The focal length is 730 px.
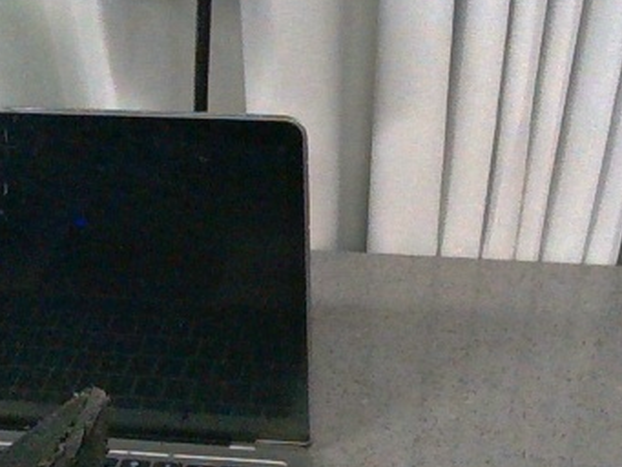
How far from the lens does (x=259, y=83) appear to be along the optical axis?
0.567m

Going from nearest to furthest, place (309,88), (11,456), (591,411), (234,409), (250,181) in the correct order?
1. (11,456)
2. (250,181)
3. (234,409)
4. (591,411)
5. (309,88)

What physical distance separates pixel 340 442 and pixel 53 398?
0.562ft

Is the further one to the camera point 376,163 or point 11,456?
point 376,163

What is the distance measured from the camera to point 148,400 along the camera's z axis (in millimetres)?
418

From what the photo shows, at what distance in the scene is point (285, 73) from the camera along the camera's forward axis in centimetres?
55.1

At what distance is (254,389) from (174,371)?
0.149 ft

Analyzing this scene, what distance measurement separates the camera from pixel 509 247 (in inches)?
24.20

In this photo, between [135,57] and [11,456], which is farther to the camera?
[135,57]

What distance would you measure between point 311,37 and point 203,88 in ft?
0.309

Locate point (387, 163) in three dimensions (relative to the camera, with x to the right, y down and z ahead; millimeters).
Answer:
(63, -57, 589)

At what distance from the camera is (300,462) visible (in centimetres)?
41.7

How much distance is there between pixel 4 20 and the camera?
1.971 ft

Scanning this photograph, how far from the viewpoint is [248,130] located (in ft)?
1.028

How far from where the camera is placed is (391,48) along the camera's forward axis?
53.9 cm

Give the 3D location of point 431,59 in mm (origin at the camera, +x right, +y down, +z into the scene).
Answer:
(88, -127, 527)

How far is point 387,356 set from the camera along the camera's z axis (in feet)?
1.673

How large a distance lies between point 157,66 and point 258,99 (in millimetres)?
83

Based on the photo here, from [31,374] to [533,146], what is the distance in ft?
1.291

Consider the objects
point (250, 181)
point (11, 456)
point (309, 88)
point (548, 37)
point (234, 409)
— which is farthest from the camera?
point (309, 88)

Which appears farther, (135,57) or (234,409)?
(135,57)

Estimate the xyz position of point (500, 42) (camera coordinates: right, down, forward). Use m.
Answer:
(0.136, -0.136, 0.516)

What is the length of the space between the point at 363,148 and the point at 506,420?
0.264 metres
